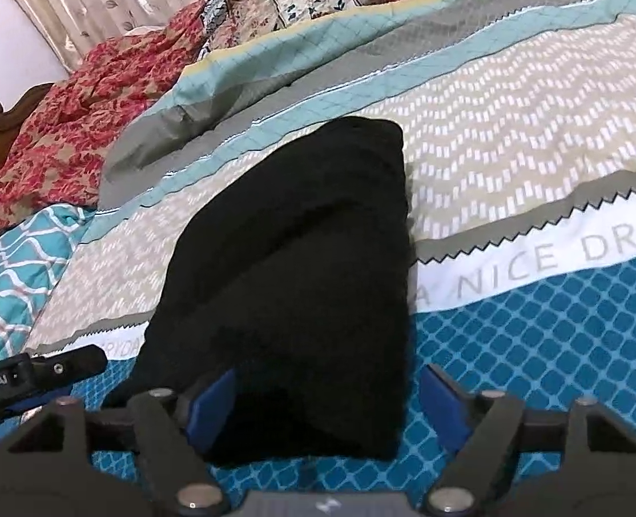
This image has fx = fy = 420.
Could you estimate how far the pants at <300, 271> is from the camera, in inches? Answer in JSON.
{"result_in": 8.7}
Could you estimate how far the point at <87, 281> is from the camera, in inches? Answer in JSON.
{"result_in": 24.4}
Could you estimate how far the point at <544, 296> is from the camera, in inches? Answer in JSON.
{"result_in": 7.7}
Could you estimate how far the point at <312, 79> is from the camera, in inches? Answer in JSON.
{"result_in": 25.0}
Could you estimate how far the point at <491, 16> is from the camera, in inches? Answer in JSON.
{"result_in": 18.2}
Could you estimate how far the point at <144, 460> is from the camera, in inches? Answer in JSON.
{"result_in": 2.5}
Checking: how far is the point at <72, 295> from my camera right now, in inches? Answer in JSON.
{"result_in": 24.7}
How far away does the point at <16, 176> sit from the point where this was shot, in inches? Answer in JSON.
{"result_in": 36.1}
